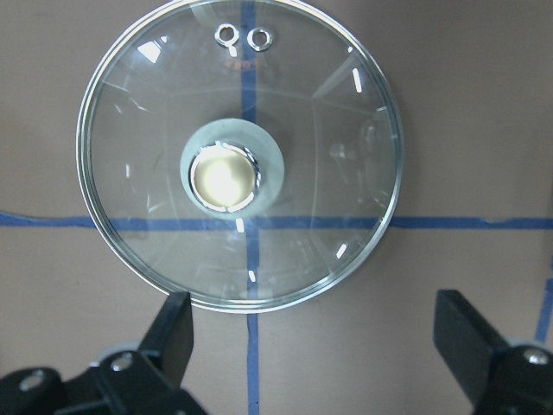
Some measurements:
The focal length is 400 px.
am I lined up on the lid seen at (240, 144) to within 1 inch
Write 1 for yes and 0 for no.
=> 0
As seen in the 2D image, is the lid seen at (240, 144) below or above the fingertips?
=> Above.
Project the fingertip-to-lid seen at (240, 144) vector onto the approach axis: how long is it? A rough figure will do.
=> About 4 inches.
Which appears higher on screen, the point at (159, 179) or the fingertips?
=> The point at (159, 179).
